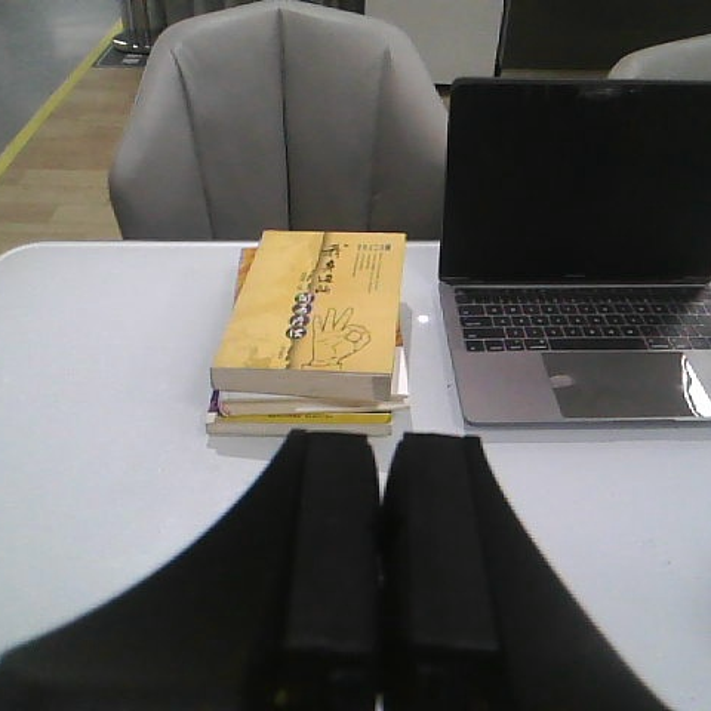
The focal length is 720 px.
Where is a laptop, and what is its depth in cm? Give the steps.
Location: (593, 185)
Edges: (620, 81), (625, 421)
Size in pixels = √((625 − 620)² + (421 − 81)²) = 340 px
Actual size ≈ 31.8 cm
Distance from the camera = focal length × actual size / size in pixels = 720 × 31.8 / 340 = 67.3 cm
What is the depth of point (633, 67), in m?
0.984
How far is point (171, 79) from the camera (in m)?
0.982
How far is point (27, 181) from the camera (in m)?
2.599
